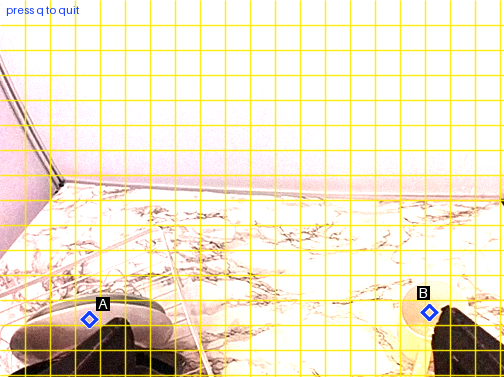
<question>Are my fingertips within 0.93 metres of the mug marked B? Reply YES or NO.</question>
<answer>YES.</answer>
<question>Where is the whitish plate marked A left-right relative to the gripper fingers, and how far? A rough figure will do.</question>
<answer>0.19 metres to the left.</answer>
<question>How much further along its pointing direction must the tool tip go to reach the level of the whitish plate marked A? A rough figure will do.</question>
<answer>0.14 metres.</answer>
